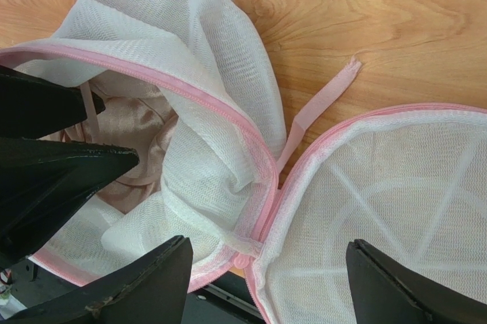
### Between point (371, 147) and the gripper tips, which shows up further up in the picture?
Point (371, 147).

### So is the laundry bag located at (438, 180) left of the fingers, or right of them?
Right.

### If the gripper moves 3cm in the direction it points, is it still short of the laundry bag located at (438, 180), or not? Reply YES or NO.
YES.

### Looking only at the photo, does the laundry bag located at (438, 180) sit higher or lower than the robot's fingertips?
Higher.

